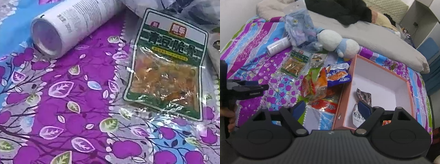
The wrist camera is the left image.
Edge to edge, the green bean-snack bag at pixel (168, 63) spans 9.7 centimeters.
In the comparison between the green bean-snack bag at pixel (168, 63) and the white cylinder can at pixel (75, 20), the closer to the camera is the white cylinder can.
